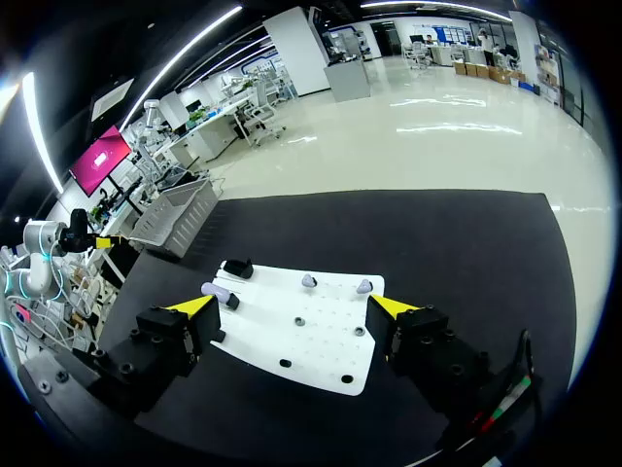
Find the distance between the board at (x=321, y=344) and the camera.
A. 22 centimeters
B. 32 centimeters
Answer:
A
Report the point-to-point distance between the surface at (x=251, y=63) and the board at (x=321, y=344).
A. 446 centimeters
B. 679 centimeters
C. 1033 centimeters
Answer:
B
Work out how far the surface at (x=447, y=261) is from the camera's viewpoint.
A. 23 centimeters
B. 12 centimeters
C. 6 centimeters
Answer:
A
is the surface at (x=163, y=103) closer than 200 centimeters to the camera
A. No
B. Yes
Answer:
A
